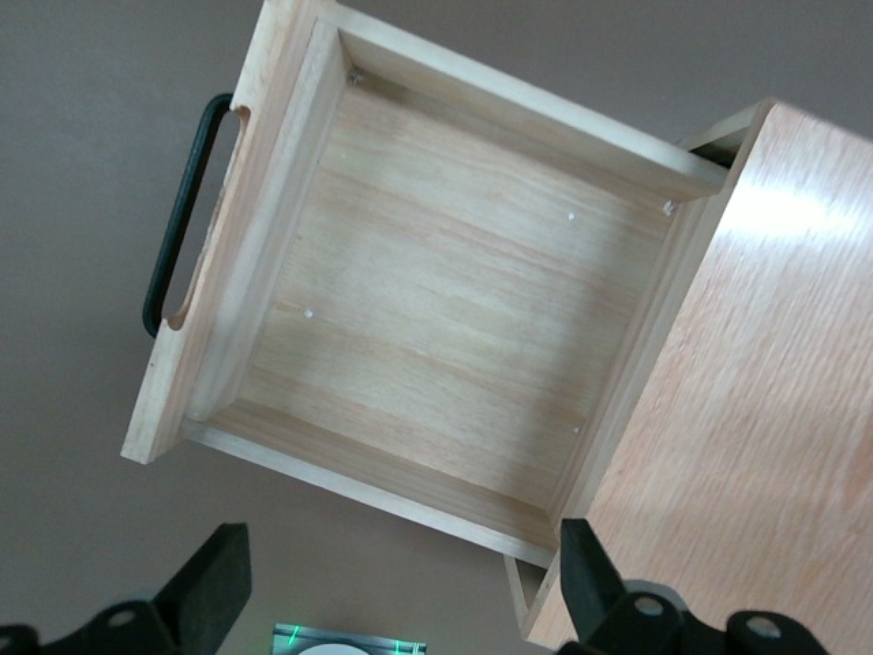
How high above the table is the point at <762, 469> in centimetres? Its height is 32.0 centimeters.
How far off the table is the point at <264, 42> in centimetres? Its height is 30.1 centimeters.
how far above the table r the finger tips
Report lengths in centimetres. The tips are 45.1 centimeters up.
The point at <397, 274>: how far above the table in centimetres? Its height is 20.4 centimeters.
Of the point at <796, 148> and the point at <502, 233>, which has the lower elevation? The point at <502, 233> is lower.
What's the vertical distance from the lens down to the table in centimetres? It's 60.4 centimeters up.
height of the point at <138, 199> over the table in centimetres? Its height is 0.0 centimeters.
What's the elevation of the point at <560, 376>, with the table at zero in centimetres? It's 20.6 centimeters up.
